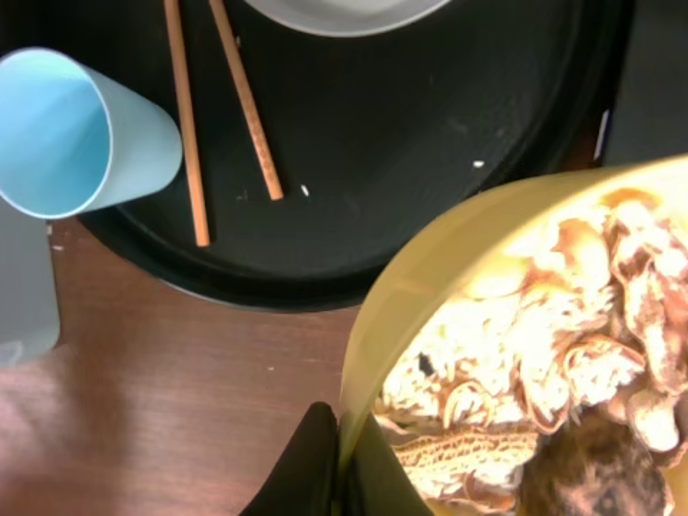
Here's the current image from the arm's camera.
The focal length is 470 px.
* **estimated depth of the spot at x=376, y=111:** 26.7 centimetres
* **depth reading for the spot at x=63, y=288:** 33.1 centimetres
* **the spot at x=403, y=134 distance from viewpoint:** 26.7 centimetres
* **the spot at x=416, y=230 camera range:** 27.4 centimetres
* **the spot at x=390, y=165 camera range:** 27.1 centimetres
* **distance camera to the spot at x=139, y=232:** 30.4 centimetres
